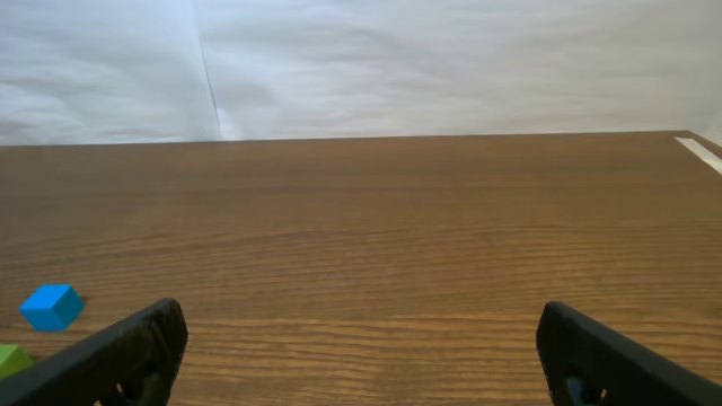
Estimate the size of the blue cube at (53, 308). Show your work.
Actual size ≈ 4.0 cm
Edge pixels: (37, 290), (68, 326)
Apparent size = √((68 - 37)² + (326 - 290)²) = 48 px
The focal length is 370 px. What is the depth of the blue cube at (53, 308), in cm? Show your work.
Depth = focal length × actual size / apparent size = 370 × 4.0 / 48 = 30.8 cm
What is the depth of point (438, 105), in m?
0.60
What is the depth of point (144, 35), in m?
0.54
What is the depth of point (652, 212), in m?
0.43
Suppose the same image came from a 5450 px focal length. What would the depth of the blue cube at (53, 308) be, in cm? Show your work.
Depth = focal length × actual size / apparent size = 5450 × 4.0 / 48 = 454.2 cm
